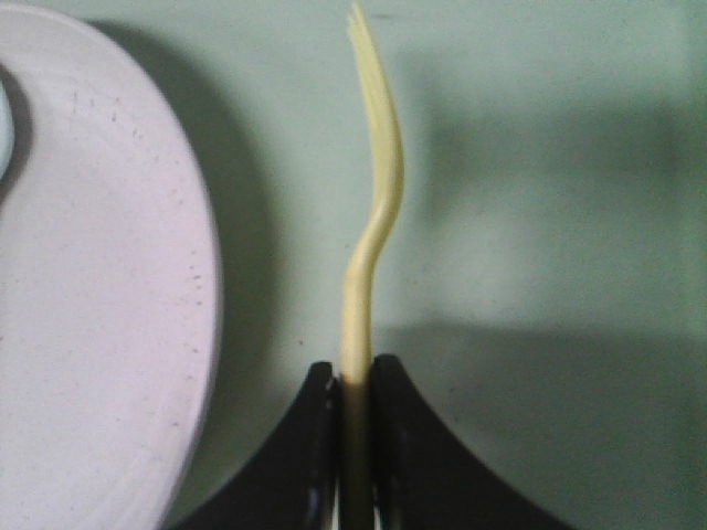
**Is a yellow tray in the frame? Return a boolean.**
False

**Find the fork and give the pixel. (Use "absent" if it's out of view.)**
(370,253)

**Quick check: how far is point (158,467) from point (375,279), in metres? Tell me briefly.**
I'd say 0.077 m.

